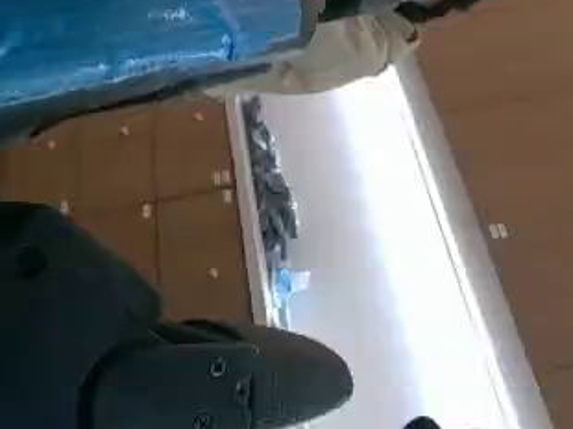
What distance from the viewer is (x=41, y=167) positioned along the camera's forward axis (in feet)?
8.253

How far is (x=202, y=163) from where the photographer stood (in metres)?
2.448

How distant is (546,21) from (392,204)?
0.939 meters

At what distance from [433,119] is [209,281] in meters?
0.952

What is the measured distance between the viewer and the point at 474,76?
8.347 feet

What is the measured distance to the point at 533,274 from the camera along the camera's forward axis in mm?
2055

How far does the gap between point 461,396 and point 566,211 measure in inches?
25.46

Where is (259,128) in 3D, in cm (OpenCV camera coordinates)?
(-9.6, -32.1, 272.3)

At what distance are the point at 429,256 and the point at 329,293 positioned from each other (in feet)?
1.110

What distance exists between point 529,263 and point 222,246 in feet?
3.008

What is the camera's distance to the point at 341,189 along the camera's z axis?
2.527 metres

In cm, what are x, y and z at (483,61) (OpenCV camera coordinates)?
(71.1, -54.9, 257.8)

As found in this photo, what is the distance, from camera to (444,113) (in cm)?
246.5

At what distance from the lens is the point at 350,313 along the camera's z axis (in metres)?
2.240

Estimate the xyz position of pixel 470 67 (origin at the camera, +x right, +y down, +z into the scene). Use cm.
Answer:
(66.2, -52.7, 257.1)

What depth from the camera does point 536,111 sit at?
2.399 metres

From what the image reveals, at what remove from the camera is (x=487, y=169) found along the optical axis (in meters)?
2.298
